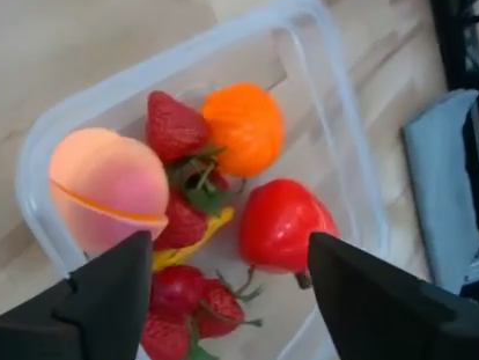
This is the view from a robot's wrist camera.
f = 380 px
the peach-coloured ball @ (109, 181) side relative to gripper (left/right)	Left.
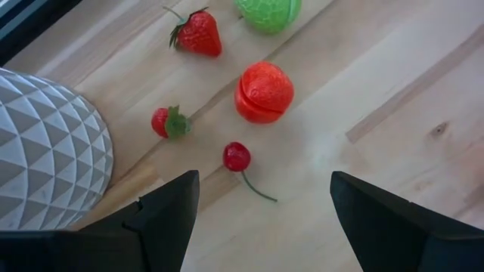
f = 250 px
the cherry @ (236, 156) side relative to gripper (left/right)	Left.
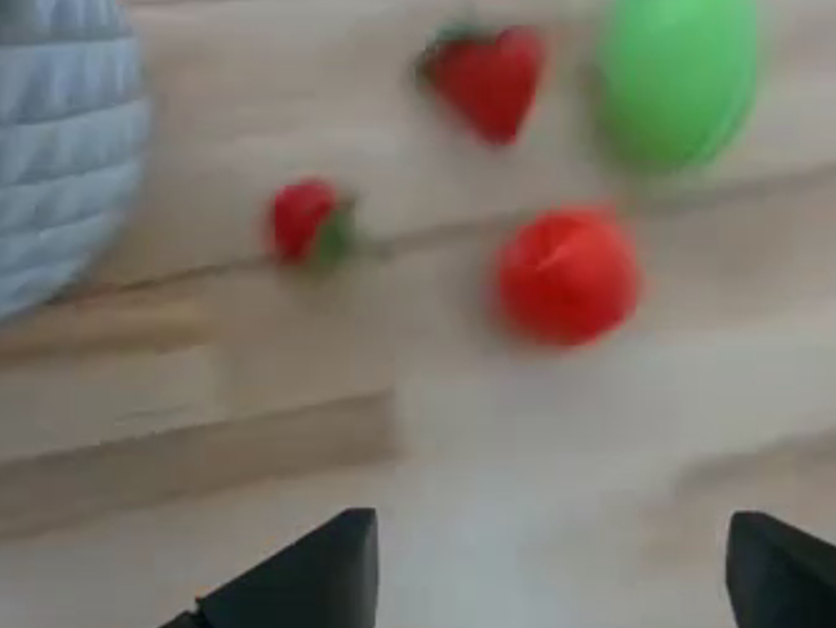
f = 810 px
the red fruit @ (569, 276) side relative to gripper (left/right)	Right.
